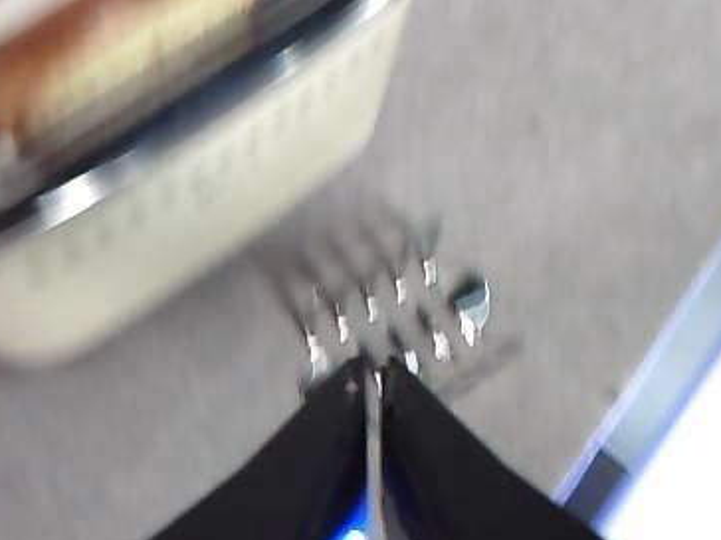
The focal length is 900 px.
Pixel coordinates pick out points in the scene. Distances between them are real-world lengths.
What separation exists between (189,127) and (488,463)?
233 millimetres

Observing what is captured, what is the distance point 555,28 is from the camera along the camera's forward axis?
0.544 metres

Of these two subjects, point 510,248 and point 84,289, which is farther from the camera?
point 510,248

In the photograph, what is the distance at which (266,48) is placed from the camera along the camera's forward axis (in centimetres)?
31.8

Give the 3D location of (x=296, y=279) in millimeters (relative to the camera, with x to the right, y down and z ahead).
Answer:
(-34, 5, 483)

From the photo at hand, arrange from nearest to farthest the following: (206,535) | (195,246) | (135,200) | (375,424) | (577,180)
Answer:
(206,535) < (375,424) < (135,200) < (195,246) < (577,180)

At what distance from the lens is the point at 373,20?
337 millimetres

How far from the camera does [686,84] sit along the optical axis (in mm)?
542

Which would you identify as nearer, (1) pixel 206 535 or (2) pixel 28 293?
(1) pixel 206 535

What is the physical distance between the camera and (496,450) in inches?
18.55

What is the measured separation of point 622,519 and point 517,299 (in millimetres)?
123

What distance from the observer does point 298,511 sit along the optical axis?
88 millimetres

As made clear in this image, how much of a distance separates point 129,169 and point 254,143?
2.54 inches

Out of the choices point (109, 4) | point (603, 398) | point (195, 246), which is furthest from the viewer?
point (603, 398)

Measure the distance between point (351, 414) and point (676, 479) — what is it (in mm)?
412

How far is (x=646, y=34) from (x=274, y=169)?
0.281 m

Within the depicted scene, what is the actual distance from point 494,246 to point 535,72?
11.5 cm

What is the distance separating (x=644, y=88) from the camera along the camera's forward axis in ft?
1.766

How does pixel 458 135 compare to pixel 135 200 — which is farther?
pixel 458 135

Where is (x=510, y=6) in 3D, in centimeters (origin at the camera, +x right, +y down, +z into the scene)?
(9.3, -16.3, 54.5)

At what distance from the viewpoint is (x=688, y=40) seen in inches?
21.69

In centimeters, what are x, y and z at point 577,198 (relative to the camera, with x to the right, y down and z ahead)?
(12.5, -4.1, 51.4)

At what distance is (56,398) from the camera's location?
1.498ft
